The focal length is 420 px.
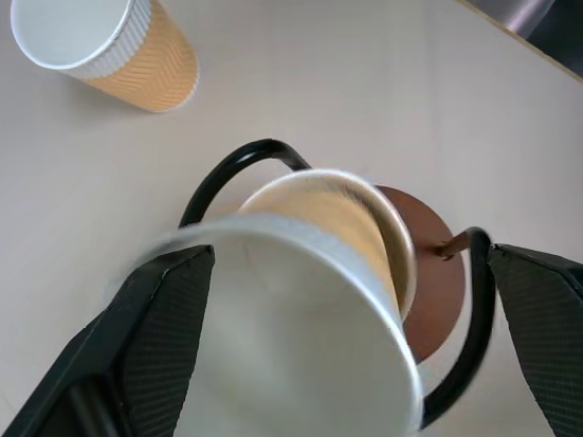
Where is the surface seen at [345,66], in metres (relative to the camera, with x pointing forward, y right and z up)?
(0.259, 0.034, 0.095)

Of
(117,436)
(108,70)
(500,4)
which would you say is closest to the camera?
(117,436)

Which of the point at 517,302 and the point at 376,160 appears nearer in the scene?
the point at 517,302

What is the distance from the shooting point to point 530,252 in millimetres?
88

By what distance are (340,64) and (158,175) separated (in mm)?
139

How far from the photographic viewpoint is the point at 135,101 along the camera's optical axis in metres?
0.263

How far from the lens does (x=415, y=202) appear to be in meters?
0.237

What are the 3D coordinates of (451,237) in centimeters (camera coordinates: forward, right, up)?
(23.0, 8.9, -1.1)

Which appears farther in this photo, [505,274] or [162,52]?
[162,52]

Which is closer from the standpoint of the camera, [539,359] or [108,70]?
[539,359]

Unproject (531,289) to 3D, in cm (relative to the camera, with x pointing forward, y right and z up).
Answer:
(8.1, 4.8, -1.4)

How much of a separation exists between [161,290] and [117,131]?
0.253 metres

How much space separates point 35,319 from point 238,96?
211 millimetres

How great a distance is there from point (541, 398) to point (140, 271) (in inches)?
3.15

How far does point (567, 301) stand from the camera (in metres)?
0.069

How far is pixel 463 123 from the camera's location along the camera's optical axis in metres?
0.240

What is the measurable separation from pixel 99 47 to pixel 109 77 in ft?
0.074

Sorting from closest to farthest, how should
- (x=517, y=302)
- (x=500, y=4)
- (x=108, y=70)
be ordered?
1. (x=517, y=302)
2. (x=108, y=70)
3. (x=500, y=4)

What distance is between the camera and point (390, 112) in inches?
9.86

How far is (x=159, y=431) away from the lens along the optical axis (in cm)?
6.8

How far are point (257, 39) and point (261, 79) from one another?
0.090 ft

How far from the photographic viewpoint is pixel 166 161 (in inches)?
11.17

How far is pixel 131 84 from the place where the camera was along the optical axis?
23.8 centimetres
